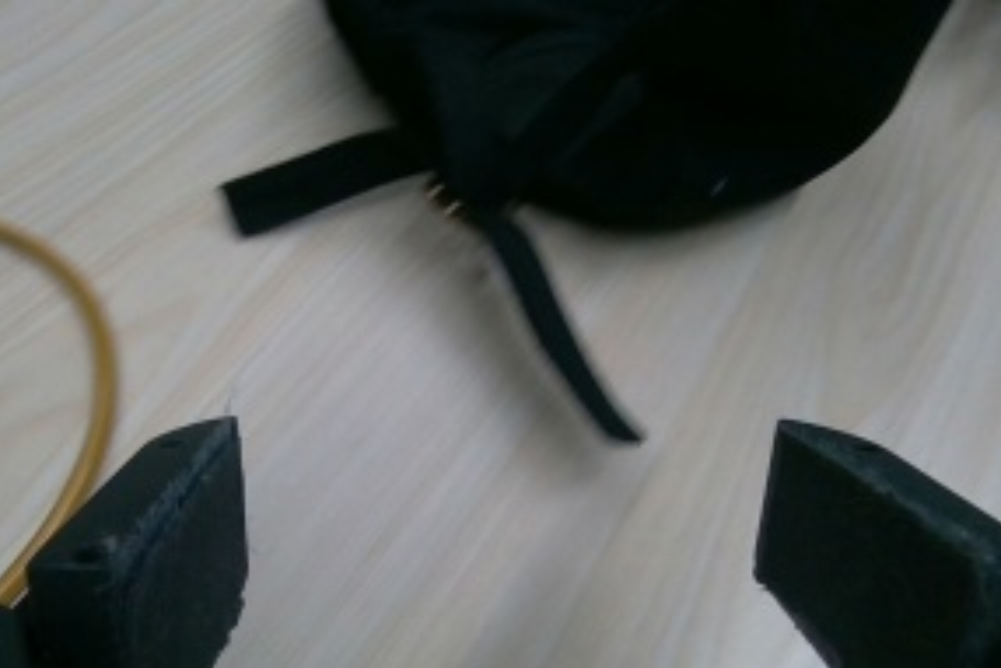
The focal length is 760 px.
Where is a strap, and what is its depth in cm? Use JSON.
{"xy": [295, 187], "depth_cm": 23.5}
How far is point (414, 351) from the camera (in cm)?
20.8
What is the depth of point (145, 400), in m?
0.197
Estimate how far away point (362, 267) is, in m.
0.224
